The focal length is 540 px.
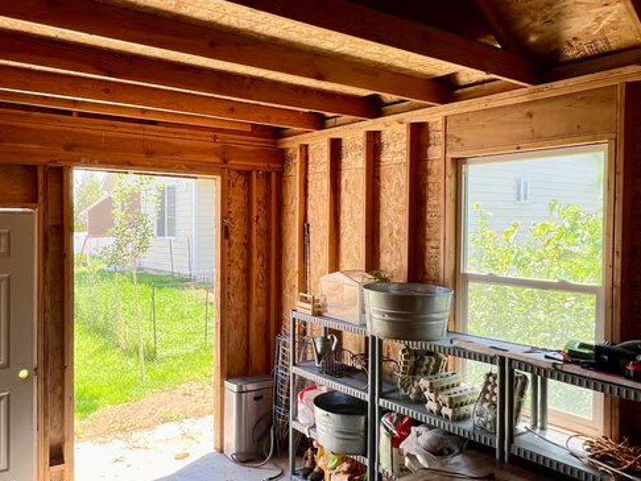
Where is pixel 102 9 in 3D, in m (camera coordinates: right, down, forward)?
(-0.88, -0.91, 2.04)

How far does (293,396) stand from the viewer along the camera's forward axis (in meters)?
4.47

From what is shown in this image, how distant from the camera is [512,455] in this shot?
2.91 m

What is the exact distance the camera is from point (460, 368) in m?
3.63

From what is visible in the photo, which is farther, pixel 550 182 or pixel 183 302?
pixel 183 302

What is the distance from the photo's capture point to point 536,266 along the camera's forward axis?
10.6ft

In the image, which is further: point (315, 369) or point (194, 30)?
point (315, 369)

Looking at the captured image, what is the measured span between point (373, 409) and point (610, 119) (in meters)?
2.17

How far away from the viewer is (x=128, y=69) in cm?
269

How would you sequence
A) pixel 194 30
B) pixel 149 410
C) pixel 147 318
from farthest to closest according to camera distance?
1. pixel 147 318
2. pixel 149 410
3. pixel 194 30

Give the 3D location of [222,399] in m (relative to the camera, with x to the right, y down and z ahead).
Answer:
(-0.93, 1.45, 4.83)

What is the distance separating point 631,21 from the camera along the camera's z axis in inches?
102

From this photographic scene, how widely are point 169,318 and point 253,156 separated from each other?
12.4 ft

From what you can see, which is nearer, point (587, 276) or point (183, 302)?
point (587, 276)

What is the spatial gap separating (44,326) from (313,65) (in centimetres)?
278

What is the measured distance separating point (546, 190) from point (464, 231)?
1.89 ft

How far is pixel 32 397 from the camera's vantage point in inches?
149

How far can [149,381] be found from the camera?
648 centimetres

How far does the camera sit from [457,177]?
3.60 meters

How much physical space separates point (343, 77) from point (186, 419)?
4239 millimetres

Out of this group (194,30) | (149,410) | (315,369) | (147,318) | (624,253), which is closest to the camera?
(194,30)

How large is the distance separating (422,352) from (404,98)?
1.62m

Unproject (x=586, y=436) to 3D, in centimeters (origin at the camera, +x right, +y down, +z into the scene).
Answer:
(135, 102, 296)
